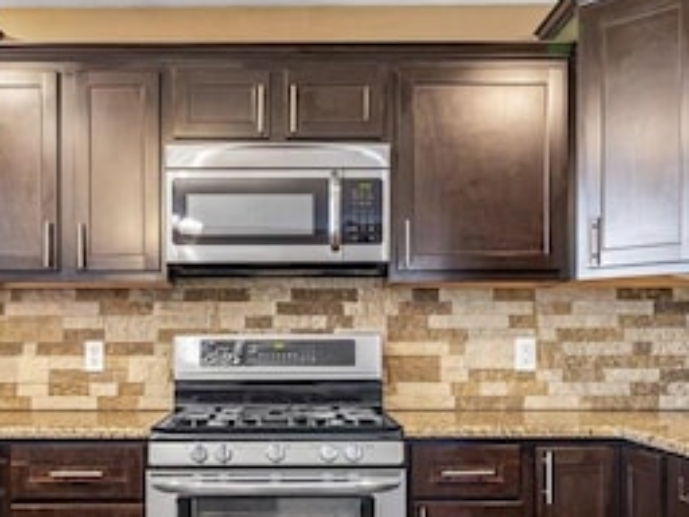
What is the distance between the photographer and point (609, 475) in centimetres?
277

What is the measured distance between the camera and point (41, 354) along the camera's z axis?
3.28 m

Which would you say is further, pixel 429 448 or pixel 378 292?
pixel 378 292

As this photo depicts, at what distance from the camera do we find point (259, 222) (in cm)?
307

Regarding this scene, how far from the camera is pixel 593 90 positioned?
312 cm

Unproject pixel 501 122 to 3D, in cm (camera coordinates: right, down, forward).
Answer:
(57, -48, 322)

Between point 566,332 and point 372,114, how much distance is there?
1.19m

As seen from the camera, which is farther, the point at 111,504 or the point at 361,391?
the point at 361,391

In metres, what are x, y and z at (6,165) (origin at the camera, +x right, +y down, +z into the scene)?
(-1.25, -0.34, 3.03)

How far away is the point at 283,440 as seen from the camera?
2.64 meters

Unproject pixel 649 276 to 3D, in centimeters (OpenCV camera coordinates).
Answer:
(102, 7, 294)

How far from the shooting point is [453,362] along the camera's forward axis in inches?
135

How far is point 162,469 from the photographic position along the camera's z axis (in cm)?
259

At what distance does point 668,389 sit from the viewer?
11.4 feet

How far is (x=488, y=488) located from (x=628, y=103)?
1.40 m

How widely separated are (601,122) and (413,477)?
1415 millimetres

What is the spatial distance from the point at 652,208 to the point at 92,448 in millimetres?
2038

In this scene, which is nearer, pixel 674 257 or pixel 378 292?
pixel 674 257

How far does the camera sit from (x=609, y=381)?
3.46 m

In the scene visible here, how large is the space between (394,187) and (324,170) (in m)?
0.27

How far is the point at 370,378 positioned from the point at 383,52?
4.03 ft
